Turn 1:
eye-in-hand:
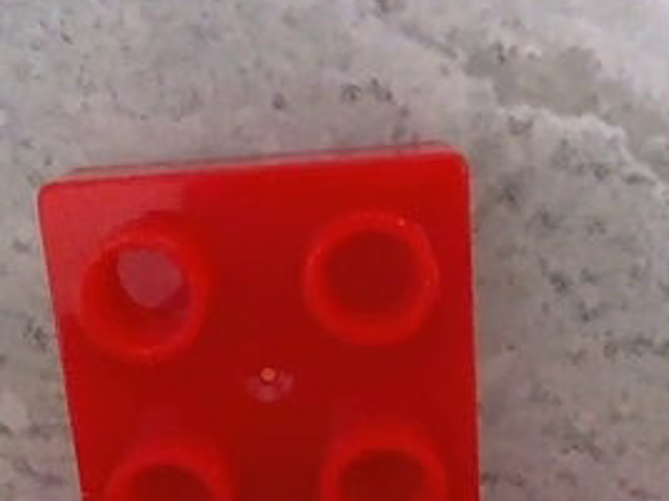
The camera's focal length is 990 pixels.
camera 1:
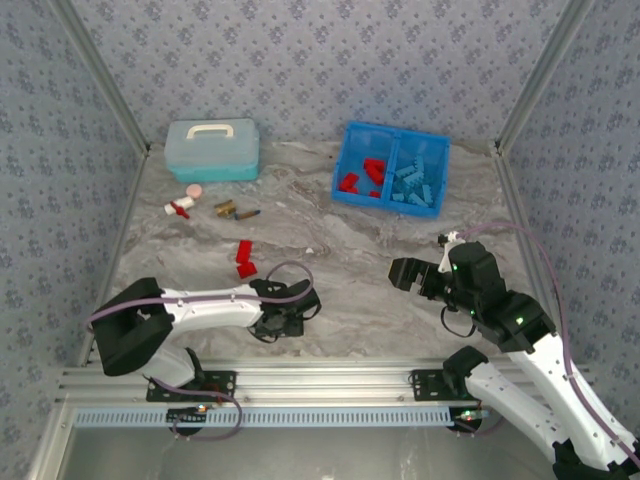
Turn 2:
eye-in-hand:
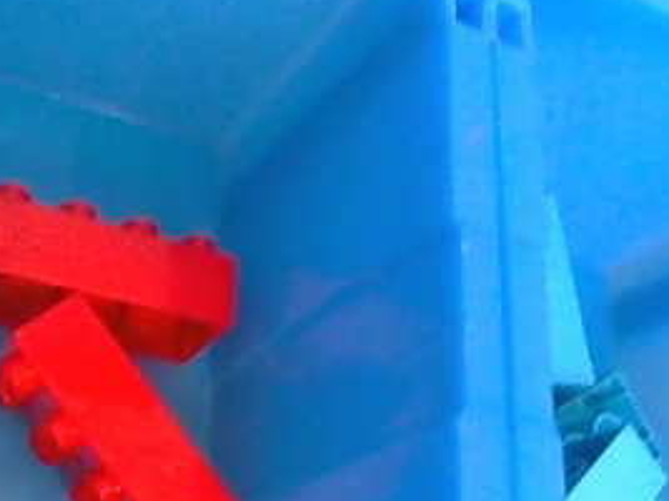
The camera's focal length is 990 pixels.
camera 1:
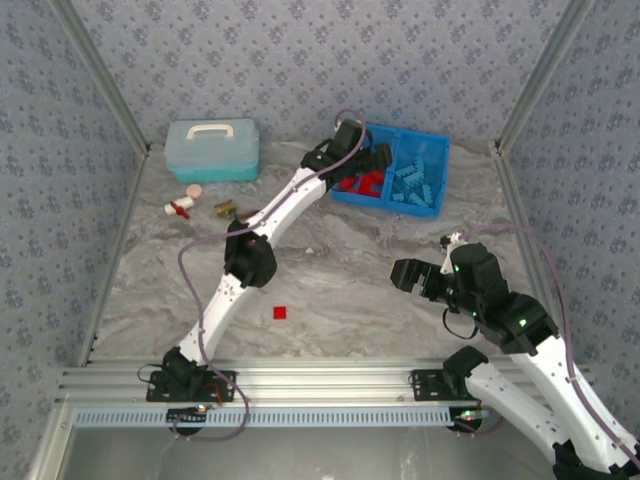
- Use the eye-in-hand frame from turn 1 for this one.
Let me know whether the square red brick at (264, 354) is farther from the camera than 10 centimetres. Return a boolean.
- False
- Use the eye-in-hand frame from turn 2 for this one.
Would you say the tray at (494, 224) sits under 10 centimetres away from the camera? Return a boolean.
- False
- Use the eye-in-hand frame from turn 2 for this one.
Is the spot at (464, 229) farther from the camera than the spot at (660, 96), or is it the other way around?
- The spot at (660, 96)
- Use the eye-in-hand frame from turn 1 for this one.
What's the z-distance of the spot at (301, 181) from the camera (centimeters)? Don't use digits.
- Seven centimetres
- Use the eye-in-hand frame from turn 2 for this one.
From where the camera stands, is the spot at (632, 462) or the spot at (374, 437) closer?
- The spot at (374, 437)
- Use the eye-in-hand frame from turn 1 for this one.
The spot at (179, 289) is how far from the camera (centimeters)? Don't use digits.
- Seven centimetres
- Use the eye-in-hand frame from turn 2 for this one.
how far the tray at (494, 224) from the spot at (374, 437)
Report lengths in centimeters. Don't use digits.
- Five centimetres
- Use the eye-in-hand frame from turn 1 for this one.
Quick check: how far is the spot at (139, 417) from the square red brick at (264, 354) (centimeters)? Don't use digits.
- One centimetre
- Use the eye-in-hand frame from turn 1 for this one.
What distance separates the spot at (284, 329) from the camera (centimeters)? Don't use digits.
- Seven centimetres
